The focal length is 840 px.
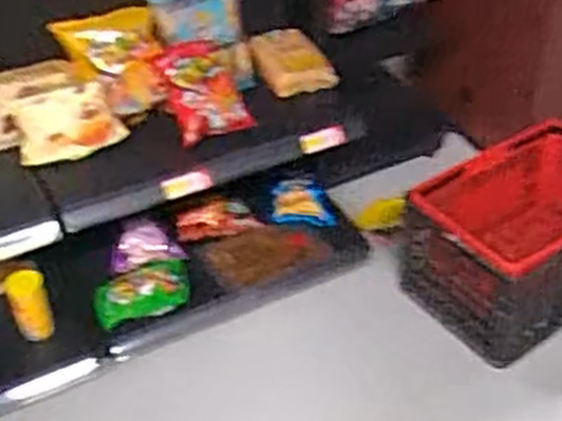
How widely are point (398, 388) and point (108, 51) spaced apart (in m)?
0.955

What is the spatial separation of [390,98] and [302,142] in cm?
23.8

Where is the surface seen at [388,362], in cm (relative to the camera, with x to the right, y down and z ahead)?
(24.1, 34.2, 187.3)

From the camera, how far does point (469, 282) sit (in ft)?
5.997

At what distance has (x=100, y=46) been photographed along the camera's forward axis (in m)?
1.785

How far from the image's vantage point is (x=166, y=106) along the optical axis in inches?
71.42

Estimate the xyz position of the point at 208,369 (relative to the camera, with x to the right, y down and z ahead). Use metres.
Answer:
(-0.162, 0.358, 1.891)

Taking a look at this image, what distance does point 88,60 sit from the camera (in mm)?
1789

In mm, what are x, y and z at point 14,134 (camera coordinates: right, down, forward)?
(-543, -154, 1761)

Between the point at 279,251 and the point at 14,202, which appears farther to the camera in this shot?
the point at 279,251

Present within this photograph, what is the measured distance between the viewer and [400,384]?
1.844 m

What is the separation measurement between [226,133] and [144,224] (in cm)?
29.1

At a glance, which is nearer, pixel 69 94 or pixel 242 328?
pixel 69 94

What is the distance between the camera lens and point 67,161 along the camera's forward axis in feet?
5.904

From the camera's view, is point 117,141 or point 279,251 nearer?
point 117,141

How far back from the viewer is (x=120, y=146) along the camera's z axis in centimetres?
178.3

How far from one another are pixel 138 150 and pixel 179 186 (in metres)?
0.145

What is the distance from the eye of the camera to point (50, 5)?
73.92 inches

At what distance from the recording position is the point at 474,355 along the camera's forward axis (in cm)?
184.2

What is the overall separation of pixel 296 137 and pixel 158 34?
1.180 ft

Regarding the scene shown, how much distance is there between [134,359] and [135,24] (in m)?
0.722
